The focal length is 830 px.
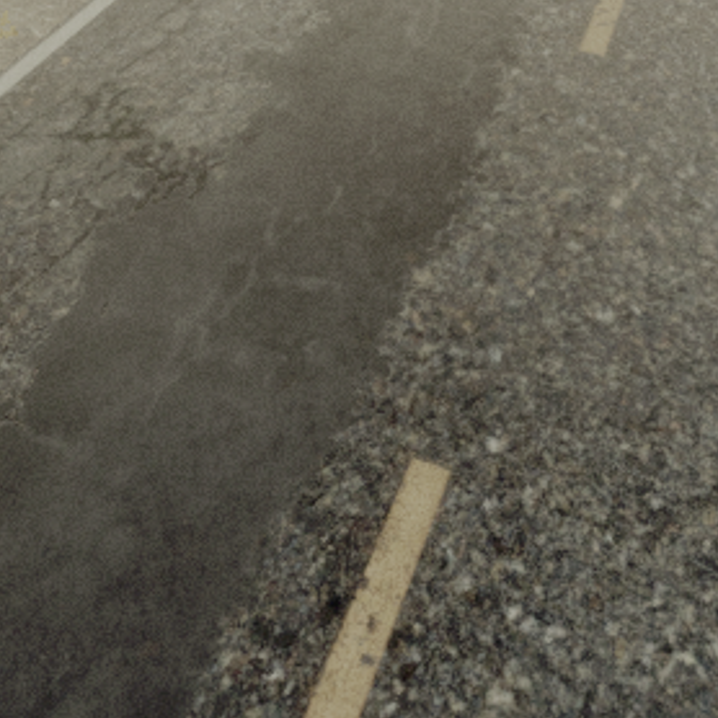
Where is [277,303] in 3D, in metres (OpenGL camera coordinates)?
(-0.40, 0.29, -4.13)

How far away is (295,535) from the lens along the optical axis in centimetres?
334

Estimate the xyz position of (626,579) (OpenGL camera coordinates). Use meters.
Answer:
(1.04, -0.85, -3.22)

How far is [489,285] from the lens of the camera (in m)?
4.18

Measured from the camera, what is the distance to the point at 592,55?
18.1ft

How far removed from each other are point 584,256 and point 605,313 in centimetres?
40

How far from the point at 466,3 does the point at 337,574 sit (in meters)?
4.50

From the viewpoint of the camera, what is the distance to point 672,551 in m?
3.30

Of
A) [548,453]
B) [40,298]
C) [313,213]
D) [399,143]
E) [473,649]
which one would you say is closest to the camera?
[473,649]

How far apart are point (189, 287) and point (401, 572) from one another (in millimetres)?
1841

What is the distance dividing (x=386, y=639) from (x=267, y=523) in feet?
2.18

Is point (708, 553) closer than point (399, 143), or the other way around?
point (708, 553)

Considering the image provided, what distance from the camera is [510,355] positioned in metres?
3.90

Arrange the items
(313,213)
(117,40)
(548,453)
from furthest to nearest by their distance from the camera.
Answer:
(117,40) > (313,213) > (548,453)

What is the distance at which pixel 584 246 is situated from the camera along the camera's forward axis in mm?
4358

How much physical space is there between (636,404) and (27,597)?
2661mm

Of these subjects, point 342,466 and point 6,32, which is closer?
point 342,466

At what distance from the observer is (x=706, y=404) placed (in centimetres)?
373

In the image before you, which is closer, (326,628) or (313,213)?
(326,628)

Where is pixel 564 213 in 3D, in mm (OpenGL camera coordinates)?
(1148, 818, -4521)

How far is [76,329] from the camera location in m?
4.07

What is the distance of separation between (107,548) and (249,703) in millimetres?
847

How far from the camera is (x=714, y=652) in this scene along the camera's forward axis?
3.06m
